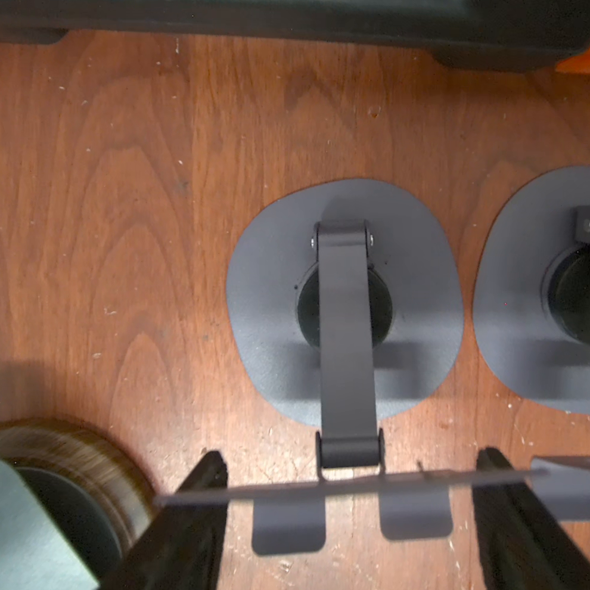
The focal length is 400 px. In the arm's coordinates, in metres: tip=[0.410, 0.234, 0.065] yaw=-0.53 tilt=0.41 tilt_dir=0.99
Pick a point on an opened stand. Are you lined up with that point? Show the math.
Opened stand: pixel (272, 291)
Spot straight below the gripper: (355, 446)
Gap right in the image ≈ -0.030 m
Gap up in the image ≈ 0.032 m
Image right, in the arm's axes = (cos(yaw), sin(yaw)) = (cos(-0.53), sin(-0.53)) = (0.863, -0.506)
Image up, in the arm's axes = (-sin(yaw), cos(yaw)) = (0.506, 0.863)
Move = gap right * image right + gap up * image up = -0.030 * (0.863, -0.506) + 0.032 * (0.506, 0.863) = (-0.010, 0.043) m
New position = tip + move = (0.410, 0.234) + (-0.010, 0.043) = (0.400, 0.277) m
Length of the move = sqrt((-0.010)^2 + 0.043^2) = 0.044 m
Lined up (within 0.02 m)? 0.044 >= 0.02, so no
